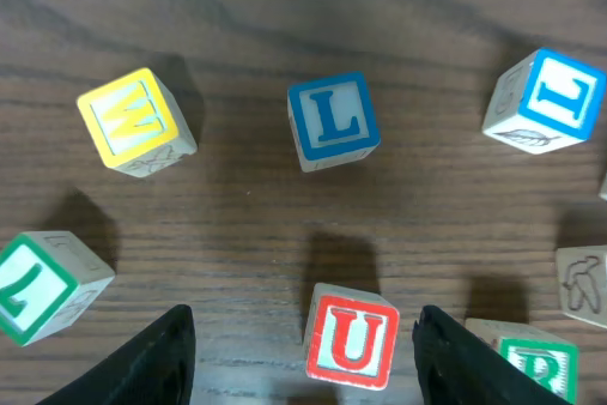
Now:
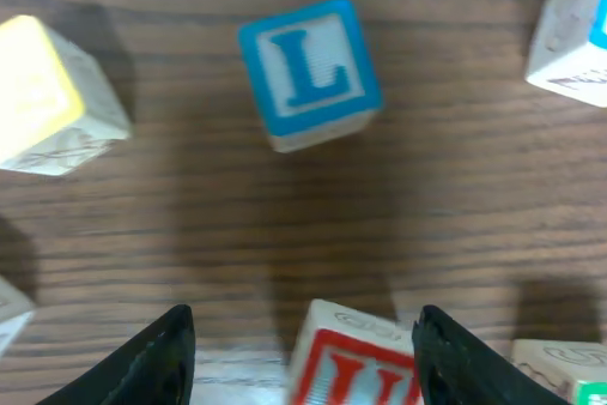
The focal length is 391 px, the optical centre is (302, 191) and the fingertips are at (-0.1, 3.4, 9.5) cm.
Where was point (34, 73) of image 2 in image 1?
[148, 107]
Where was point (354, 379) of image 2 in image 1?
[350, 326]
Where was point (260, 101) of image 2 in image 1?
[300, 136]
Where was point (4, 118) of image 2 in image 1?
[125, 135]
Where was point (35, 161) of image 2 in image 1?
[136, 166]
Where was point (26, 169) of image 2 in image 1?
[128, 171]
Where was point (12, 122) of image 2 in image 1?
[131, 139]
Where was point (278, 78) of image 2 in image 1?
[313, 122]
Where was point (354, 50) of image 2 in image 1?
[364, 107]
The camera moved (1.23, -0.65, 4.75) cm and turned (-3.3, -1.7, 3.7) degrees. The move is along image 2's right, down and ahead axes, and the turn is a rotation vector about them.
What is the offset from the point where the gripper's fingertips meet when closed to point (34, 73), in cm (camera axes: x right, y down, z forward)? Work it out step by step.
Match in image 1: (148, 107)
Lens distortion: small
With the camera's turn undone = (148, 107) rotated by (3.3, 1.7, -3.7) degrees = (153, 94)
Shift in x = 153 - 34 = 119 px
Pixels from centre = 153 - 302 = -149 px
Depth = (focal length * move right - pixels from centre * move ahead) / shift = (391 * 1.23 - (-149) * 4.75) / 119 = (480.93 - (-707.75)) / 119 = 1188.68 / 119 = 10.0 cm
Right of the camera = (x - centre x) * depth / focal length = (34 - 302) * 10.0 / 391 = -6.9 cm
Down from the camera = (y - centre y) * depth / focal length = (73 - 191) * 10.0 / 391 = -3.0 cm
From the fingertips = (right, down, depth) - fingertips = (-6.9, -3.0, 10.0) - (-0.1, 3.4, 9.5) = (-6.8, -6.4, 0.5) cm
Between the fingers? no
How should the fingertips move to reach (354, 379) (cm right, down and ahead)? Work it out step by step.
Match in image 1: (350, 326)
Lens distortion: small
With the camera's turn undone = (350, 326) rotated by (3.3, 1.7, -3.7) degrees = (369, 298)
Shift in y = 298 - 379 = -81 px
Pixels from centre = 298 - 191 = 107 px
Depth = (focal length * move down - pixels from centre * move ahead) / shift = (391 * (-0.65) - 107 * 4.75) / (-81) = (-254.15 - 508.25) / (-81) = -762.4 / (-81) = 9.4 cm
Right of the camera = (x - centre x) * depth / focal length = (354 - 302) * 9.4 / 391 = 1.3 cm
Down from the camera = (y - centre y) * depth / focal length = (379 - 191) * 9.4 / 391 = 4.5 cm
From the fingertips = (right, down, depth) - fingertips = (1.3, 4.5, 9.4) - (-0.1, 3.4, 9.5) = (1.4, 1.1, -0.1) cm
Between the fingers? maybe
